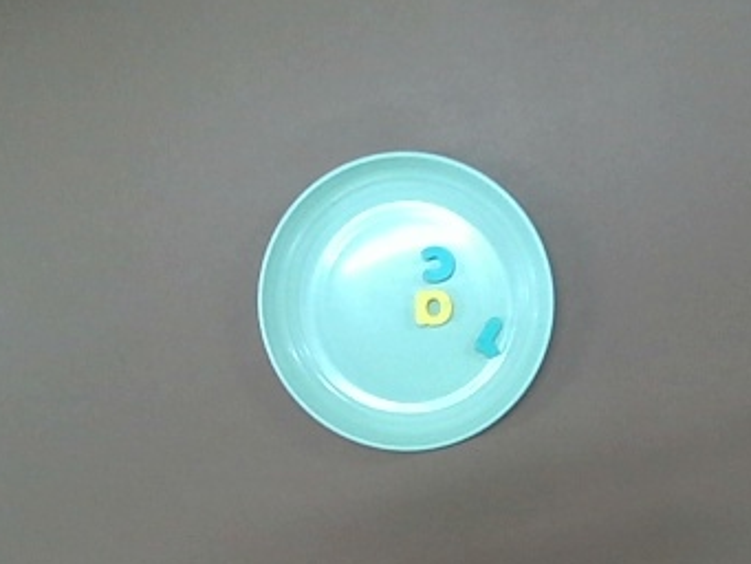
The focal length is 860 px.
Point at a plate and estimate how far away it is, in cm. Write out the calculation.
Location: (406, 296)
Opposite edges: (301, 196), (511, 406)
Size in pixels = sqrt((511 - 301)^2 + (406 - 196)^2) = 297 px
Actual size ≈ 19.8 cm
Distance from the camera = focal length * actual size / size in pixels = 860 * 19.8 / 297 = 57.3 cm
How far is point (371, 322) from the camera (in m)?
0.59
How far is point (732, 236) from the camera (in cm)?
57.9
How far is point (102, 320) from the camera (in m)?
0.60
